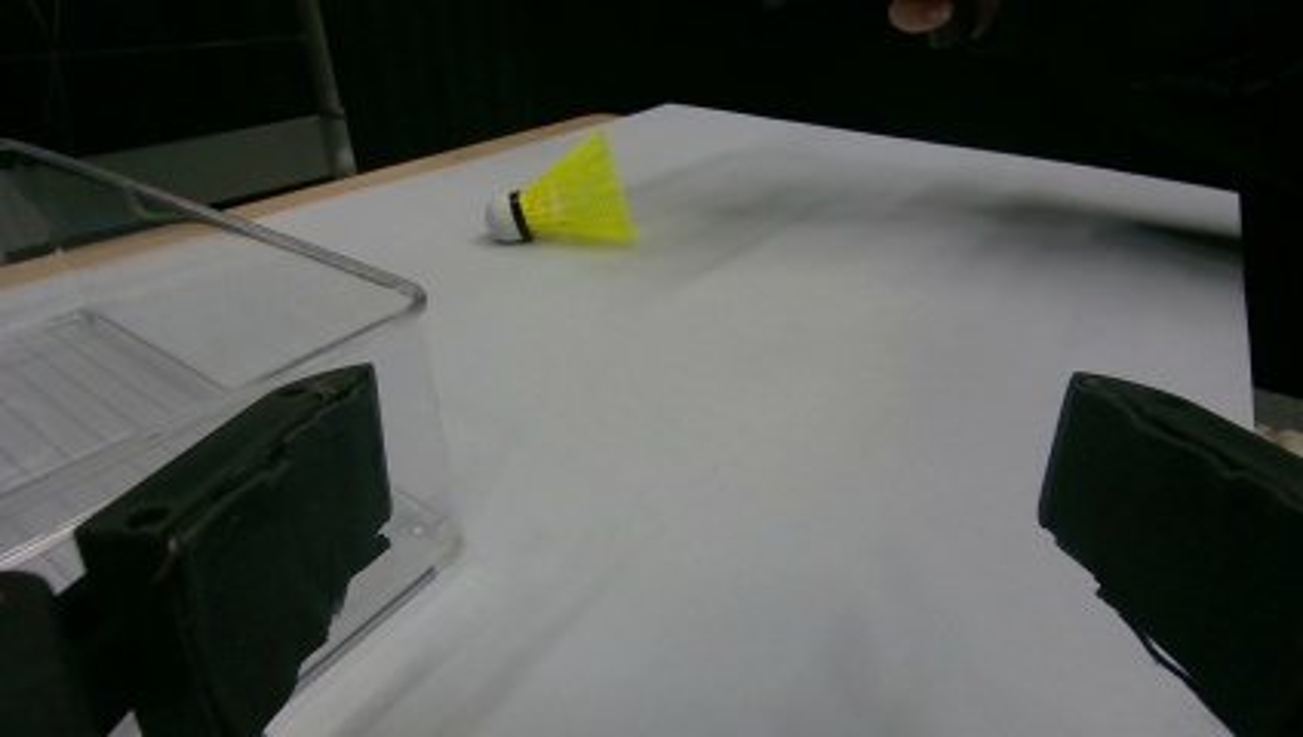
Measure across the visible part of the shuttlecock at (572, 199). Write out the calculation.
Real span ≈ 7.9 cm
Edges: (487, 226), (619, 185)
Apparent span = √((619 − 487)² + (226 − 185)²) = 138 px
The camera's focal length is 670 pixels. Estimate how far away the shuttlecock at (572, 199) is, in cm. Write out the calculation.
Distance from the camera = focal length × real span / apparent span = 670 × 7.9 / 138 = 38.4 cm
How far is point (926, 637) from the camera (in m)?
0.17
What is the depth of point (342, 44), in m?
1.13
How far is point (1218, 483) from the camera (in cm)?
6.5
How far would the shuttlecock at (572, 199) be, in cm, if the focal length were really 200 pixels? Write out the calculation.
Distance from the camera = focal length × real span / apparent span = 200 × 7.9 / 138 = 11.4 cm
